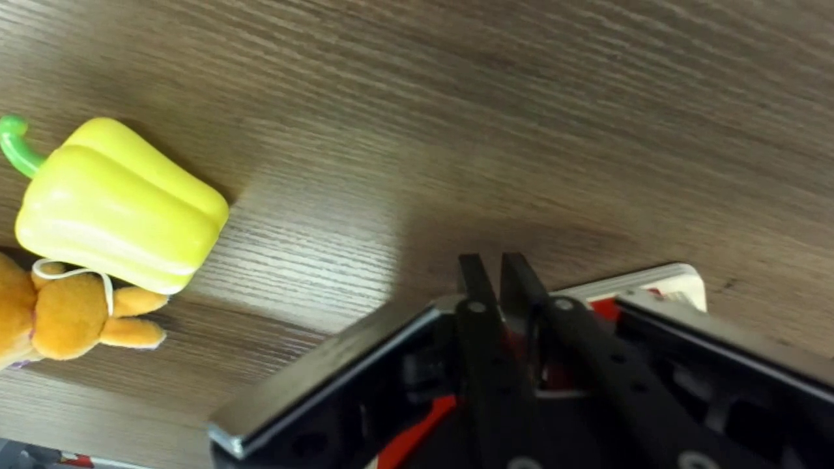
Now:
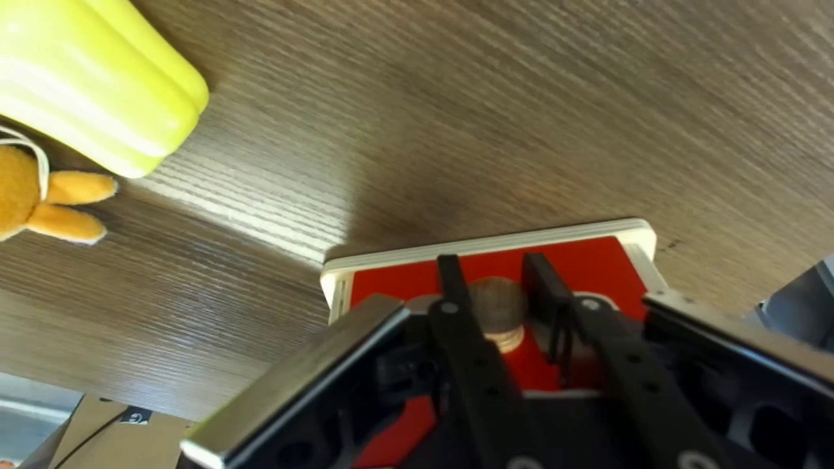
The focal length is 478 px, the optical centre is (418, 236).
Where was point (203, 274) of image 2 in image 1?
[257, 360]
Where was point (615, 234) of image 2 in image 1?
[655, 284]
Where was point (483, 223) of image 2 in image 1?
hidden
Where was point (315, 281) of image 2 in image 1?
hidden
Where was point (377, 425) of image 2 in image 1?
on the gripper
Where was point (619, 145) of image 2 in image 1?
[637, 193]
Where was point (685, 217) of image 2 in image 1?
[733, 255]
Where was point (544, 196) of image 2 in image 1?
[568, 253]
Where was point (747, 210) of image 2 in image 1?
[808, 239]
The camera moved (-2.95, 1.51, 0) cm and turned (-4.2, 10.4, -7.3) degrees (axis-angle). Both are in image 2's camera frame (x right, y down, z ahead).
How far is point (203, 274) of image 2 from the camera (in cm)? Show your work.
In image 1: (257, 360)
Lens distortion: small
Corrected for the turn = (257, 360) rotated by (4.2, -10.4, 7.3) degrees = (143, 304)
Parallax in x = 143 − 203 = -60 px
Pixels from centre = 143 − 418 = -275 px
Depth = (focal length × move right − pixels from centre × move ahead) / parallax = (478 × (-2.95) − (-275) × 0) / (-60) = (-1410.1 − 0) / (-60) = -1410.1 / (-60) = 23.5 cm
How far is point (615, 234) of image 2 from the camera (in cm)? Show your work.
In image 1: (655, 284)
Lens distortion: small
Corrected for the turn = (655, 284) rotated by (4.2, -10.4, 7.3) degrees = (549, 269)
Parallax in x = 549 − 615 = -66 px
Pixels from centre = 549 − 418 = 131 px
Depth = (focal length × move right − pixels from centre × move ahead) / parallax = (478 × (-2.95) − 131 × 0) / (-66) = (-1410.1 − 0) / (-66) = -1410.1 / (-66) = 21.4 cm
